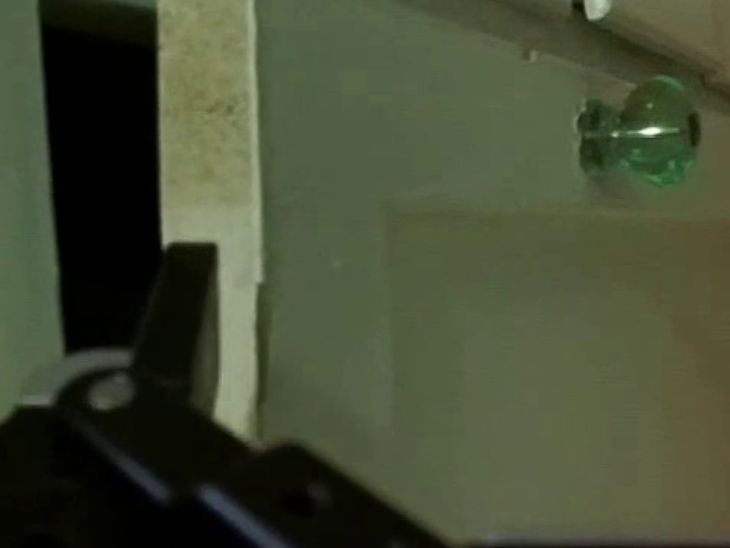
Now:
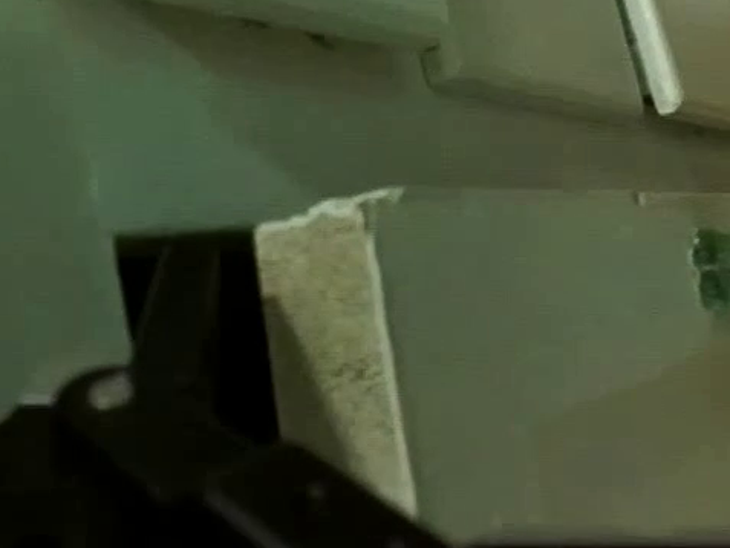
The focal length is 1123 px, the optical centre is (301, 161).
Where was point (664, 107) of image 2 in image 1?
[593, 13]
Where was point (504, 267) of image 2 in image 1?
[379, 63]
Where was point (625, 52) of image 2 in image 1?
out of view
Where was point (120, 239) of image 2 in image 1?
out of view
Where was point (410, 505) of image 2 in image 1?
[257, 220]
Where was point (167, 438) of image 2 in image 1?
on the gripper
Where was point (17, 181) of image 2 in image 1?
out of view
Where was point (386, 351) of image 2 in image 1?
[253, 91]
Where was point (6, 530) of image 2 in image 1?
on the gripper
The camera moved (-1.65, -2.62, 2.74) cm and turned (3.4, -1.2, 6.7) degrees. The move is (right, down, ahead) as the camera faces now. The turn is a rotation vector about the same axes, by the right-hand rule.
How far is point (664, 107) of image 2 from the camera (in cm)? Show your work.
In image 1: (593, 13)
Lens distortion: small
With the camera's turn undone = (593, 13) rotated by (-3.4, 1.2, -6.7) degrees = (601, 45)
Disparity in x = 601 - 664 = -63 px
Pixels from centre = 601 - 301 = 300 px
Depth = (focal length × move right - pixels from centre × move ahead) / disparity = (1123 × (-1.65) - 300 × 2.74) / (-63) = (-1852.95 - 822) / (-63) = -2674.95 / (-63) = 42.5 cm
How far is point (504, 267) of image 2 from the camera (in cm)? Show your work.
In image 1: (379, 63)
Lens distortion: small
With the camera's turn undone = (379, 63) rotated by (-3.4, 1.2, -6.7) degrees = (394, 120)
Disparity in y = 120 - 267 = -147 px
Pixels from centre = 120 - 161 = -41 px
Depth = (focal length × move down - pixels from centre × move ahead) / disparity = (1123 × (-2.62) - (-41) × 2.74) / (-147) = (-2942.26 - (-112.34)) / (-147) = -2829.92 / (-147) = 19.3 cm
